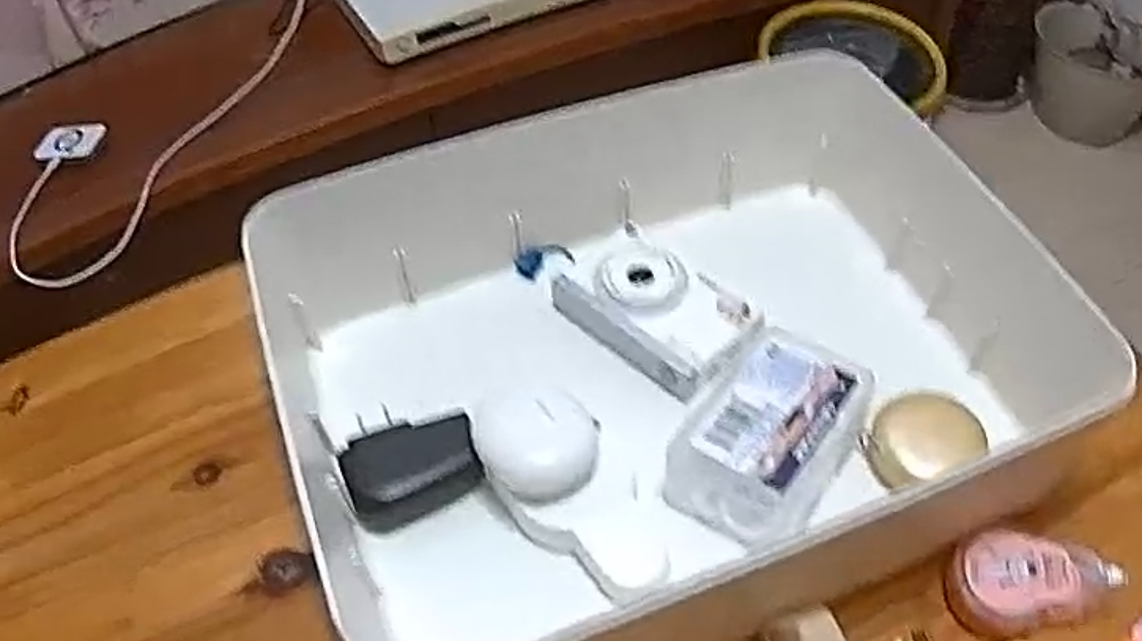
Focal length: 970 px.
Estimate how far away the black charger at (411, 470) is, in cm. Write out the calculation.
Real size: about 4.0 cm
Edges: (397, 424), (425, 517)
Size in the image = sqrt((425 - 397)^2 + (517 - 424)^2) = 97 px
Distance from the camera = focal length * real size / size in the image = 970 * 4.0 / 97 = 40.0 cm
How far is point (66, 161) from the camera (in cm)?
100.3
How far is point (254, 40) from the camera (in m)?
1.14
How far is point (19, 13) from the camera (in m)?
1.05
